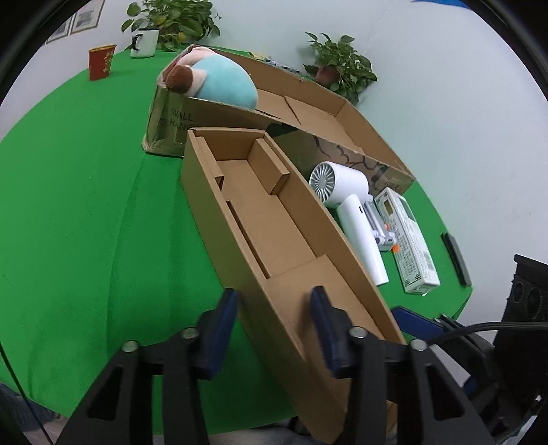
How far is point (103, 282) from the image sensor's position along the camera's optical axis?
10.5cm

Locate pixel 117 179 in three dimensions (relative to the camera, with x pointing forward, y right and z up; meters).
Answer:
(0.149, -0.143, 0.053)

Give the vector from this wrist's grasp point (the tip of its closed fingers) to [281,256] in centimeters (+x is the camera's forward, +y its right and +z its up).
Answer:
(3.1, 0.6, 1.9)

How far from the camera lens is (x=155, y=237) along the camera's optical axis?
0.14 meters

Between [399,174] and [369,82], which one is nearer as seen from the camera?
[399,174]

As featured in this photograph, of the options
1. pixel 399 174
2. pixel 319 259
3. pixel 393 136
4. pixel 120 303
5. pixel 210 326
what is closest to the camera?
pixel 210 326

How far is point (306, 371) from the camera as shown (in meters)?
0.09

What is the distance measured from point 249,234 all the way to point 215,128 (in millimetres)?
99

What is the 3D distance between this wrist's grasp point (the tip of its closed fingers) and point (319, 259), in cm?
4.6

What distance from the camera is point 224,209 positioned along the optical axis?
0.404 feet

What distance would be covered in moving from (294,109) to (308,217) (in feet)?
1.15

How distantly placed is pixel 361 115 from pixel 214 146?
0.41 m

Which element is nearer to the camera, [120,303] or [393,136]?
[120,303]

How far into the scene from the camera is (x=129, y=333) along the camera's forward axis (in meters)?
0.10

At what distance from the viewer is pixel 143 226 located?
0.14 metres

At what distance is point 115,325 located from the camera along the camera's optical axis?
9.6 cm

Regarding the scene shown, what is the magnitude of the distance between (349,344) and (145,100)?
38.5 centimetres

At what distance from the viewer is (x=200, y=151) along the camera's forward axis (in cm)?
14.6

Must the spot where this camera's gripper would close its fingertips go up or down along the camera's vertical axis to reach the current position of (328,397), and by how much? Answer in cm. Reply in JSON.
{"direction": "down", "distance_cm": 4.6}

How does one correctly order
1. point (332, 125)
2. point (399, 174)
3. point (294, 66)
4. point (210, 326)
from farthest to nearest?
1. point (294, 66)
2. point (332, 125)
3. point (399, 174)
4. point (210, 326)

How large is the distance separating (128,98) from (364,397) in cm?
41.6

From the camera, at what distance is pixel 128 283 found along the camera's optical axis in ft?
0.38

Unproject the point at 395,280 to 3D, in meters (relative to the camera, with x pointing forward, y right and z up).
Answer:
(0.249, 0.165, -0.059)

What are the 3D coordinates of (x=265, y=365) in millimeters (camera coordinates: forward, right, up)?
(126, -5, -89)

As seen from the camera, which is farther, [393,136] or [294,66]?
[294,66]

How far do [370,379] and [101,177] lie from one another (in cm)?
23.3

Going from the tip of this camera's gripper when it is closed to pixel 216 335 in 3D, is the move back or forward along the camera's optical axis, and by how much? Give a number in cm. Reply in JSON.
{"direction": "back", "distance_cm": 5.4}
